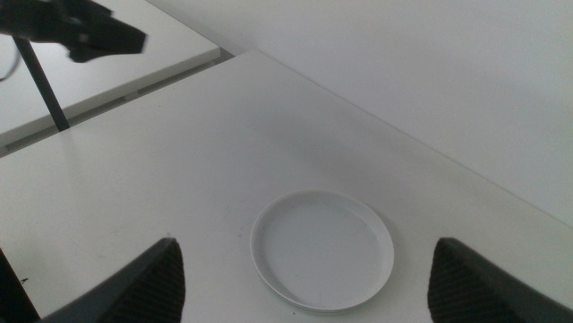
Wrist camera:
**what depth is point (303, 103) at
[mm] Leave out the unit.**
786

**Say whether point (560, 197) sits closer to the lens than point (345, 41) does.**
yes

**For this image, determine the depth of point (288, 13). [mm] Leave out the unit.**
800

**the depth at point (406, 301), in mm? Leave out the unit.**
496

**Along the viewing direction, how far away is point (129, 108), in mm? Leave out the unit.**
753

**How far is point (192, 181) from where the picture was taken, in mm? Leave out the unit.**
625

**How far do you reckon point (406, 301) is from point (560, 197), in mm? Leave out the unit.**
286

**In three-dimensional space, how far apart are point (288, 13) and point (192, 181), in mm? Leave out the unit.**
398

